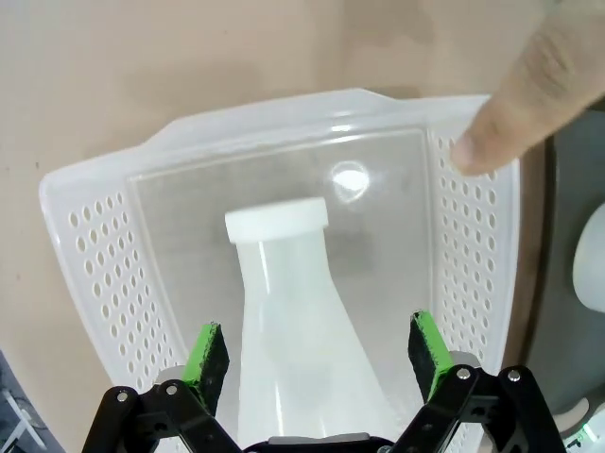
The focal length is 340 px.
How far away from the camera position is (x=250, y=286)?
160mm

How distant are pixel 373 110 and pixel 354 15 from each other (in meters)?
0.099

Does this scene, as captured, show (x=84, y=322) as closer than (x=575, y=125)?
Yes

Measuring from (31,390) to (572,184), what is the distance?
516 millimetres

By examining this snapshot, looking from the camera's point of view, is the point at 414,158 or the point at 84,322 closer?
the point at 84,322

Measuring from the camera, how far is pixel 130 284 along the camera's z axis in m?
0.179

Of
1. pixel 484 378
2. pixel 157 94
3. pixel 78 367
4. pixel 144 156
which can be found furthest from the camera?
pixel 78 367

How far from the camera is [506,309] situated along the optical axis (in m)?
0.148

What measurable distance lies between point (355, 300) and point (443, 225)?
7.6 cm

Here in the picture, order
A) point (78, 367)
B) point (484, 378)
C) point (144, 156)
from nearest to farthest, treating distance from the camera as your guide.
point (484, 378)
point (144, 156)
point (78, 367)

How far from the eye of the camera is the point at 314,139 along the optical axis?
19.2 cm

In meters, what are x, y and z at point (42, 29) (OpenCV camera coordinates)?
(-0.174, -0.135, 0.150)

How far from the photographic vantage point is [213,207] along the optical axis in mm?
199

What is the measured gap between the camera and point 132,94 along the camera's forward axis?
0.175 meters

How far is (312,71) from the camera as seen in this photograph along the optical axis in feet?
0.594

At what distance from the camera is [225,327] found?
0.222 m

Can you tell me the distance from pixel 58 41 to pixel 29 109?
0.049 metres

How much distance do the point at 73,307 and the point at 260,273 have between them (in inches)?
6.46

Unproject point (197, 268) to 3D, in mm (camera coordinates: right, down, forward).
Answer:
(-66, 23, 208)

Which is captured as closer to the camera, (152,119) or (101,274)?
(101,274)

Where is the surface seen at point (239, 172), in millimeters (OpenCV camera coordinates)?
(-36, -34, 194)

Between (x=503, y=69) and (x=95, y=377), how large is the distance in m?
0.390

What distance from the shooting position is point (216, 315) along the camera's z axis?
219 mm
